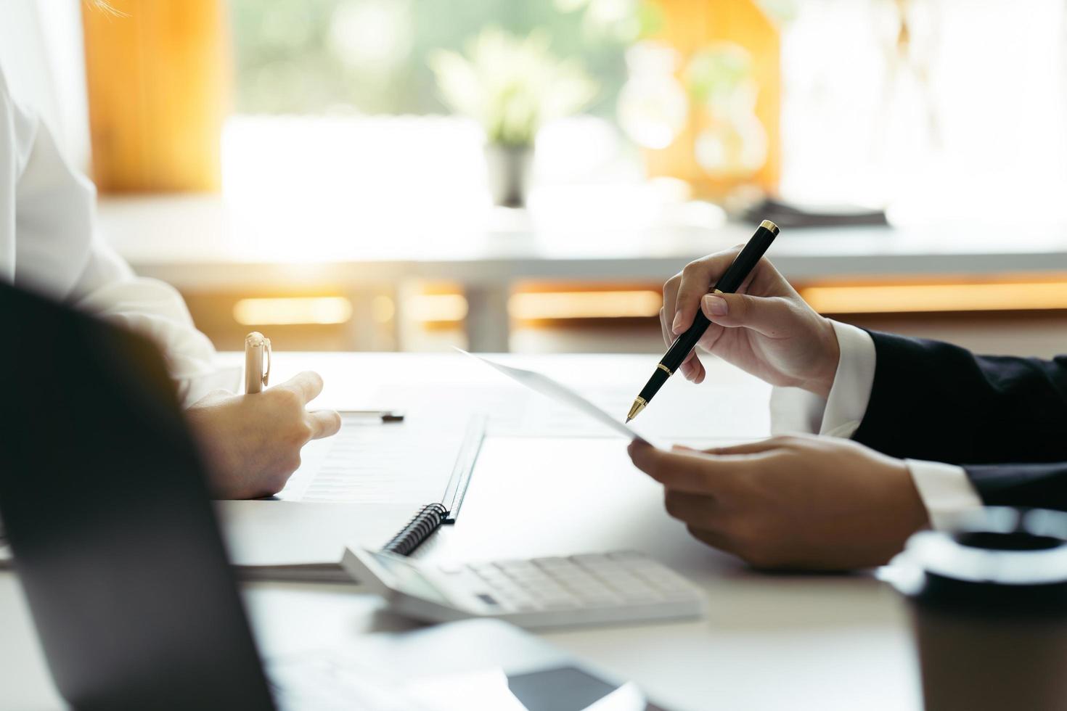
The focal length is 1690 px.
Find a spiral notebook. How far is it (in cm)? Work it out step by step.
Pixel: (356, 500)
Endpoints: (231, 558), (483, 436)
Apparent span = √((483 - 231)² + (558 - 436)²) = 280 px
Actual span ≈ 14.7 cm
Depth = focal length × actual span / apparent span = 1690 × 14.7 / 280 = 88.7 cm
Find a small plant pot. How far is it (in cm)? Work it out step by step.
Pixel: (509, 174)
Endpoints: (508, 146), (510, 207)
Apparent span = √((510 - 508)² + (207 - 146)²) = 61 px
Actual span ≈ 8.4 cm
Depth = focal length × actual span / apparent span = 1690 × 8.4 / 61 = 232.7 cm
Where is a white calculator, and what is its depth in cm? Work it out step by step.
Pixel: (530, 590)
Endpoints: (342, 564), (703, 596)
Apparent span = √((703 - 342)² + (596 - 564)²) = 362 px
Actual span ≈ 16.6 cm
Depth = focal length × actual span / apparent span = 1690 × 16.6 / 362 = 77.5 cm
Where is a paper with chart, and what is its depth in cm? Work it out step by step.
Pixel: (561, 395)
Endpoints: (456, 349), (647, 440)
Apparent span = √((647 - 456)² + (440 - 349)²) = 212 px
Actual span ≈ 9.9 cm
Depth = focal length × actual span / apparent span = 1690 × 9.9 / 212 = 78.9 cm
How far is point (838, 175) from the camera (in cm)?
254.9
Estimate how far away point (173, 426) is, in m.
0.552
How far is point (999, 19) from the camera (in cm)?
247.6
